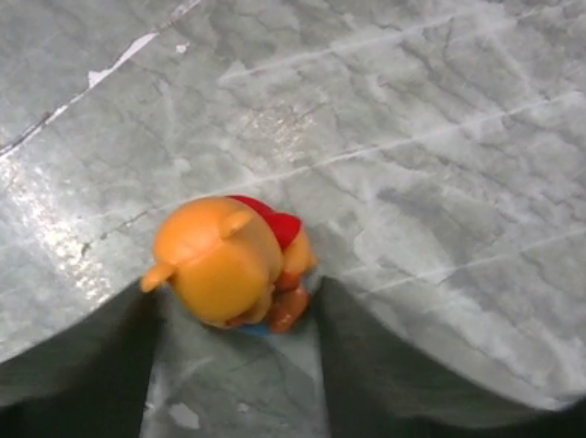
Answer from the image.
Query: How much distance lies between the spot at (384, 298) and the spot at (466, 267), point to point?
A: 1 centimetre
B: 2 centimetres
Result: B
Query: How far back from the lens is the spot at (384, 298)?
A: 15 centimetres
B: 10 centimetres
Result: A
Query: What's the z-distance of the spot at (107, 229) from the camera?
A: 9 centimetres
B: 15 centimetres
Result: B
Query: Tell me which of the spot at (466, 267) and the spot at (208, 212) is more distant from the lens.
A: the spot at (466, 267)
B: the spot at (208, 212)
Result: A
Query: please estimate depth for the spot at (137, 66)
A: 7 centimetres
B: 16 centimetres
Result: B
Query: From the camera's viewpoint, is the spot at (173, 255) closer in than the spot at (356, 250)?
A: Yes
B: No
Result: A
